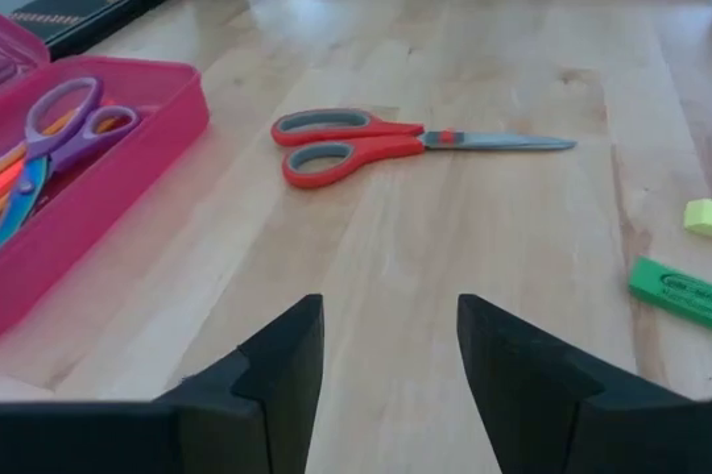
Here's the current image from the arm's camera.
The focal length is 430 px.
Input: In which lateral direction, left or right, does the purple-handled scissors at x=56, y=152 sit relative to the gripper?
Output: left
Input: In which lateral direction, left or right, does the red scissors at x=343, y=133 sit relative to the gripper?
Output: left
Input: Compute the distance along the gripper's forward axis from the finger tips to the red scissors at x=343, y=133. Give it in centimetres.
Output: 19.1 cm
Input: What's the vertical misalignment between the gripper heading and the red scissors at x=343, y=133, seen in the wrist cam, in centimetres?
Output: up by 2.6 cm
